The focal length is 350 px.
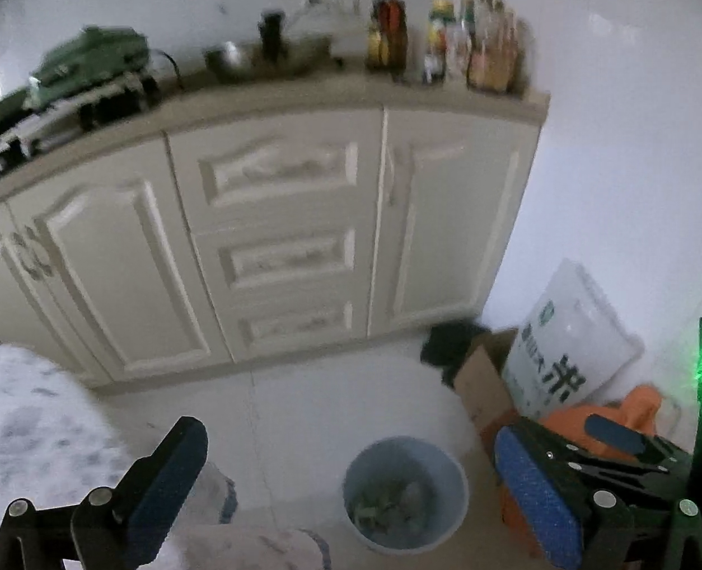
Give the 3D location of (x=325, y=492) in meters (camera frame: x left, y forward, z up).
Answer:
(0.063, 0.771, -0.513)

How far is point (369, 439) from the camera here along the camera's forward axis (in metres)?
0.88

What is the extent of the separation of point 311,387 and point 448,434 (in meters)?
0.41

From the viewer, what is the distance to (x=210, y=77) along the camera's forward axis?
2.222ft

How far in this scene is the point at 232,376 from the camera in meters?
0.94

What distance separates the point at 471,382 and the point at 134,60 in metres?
1.16

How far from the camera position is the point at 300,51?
566 millimetres

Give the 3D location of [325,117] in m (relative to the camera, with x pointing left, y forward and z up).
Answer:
(0.038, 0.509, 0.262)

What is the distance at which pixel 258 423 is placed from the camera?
906 millimetres

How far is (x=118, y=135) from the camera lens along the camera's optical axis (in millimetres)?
420

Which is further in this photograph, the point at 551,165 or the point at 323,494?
the point at 323,494

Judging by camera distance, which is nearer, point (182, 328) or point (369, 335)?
point (182, 328)

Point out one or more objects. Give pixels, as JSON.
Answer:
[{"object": "orange bag", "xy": [640, 409]}]

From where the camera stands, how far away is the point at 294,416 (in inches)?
36.52

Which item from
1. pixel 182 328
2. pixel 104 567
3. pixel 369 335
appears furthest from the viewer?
pixel 369 335

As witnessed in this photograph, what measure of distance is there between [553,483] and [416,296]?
783mm

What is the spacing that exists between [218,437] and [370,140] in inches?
32.57

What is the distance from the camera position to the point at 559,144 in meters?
0.60
